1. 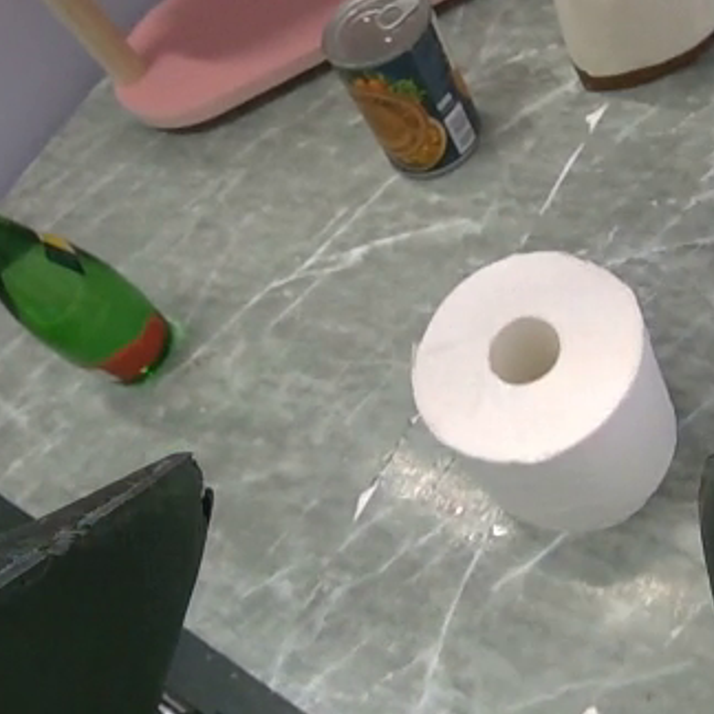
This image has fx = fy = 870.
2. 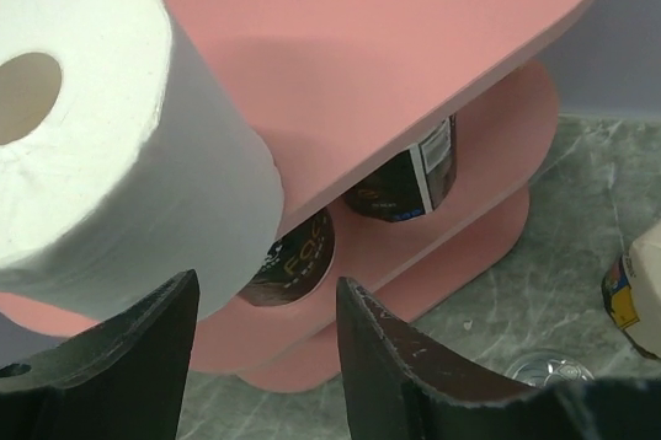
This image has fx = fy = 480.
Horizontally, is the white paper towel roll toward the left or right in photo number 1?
Right.

